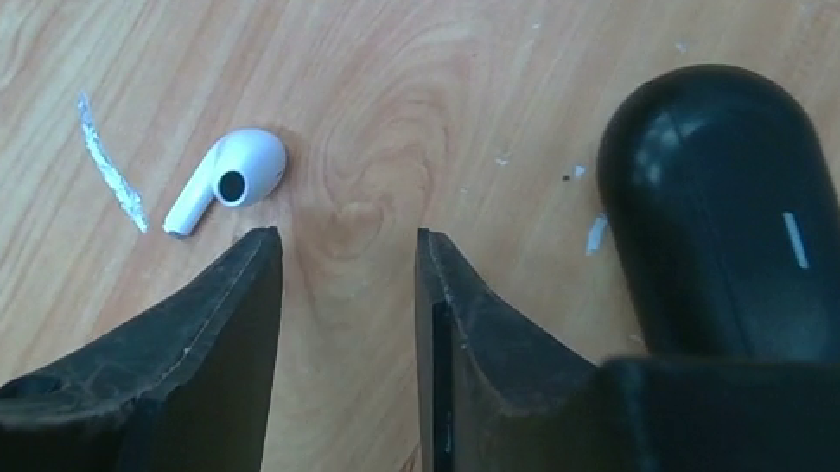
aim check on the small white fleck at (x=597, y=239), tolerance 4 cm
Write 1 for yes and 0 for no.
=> 0
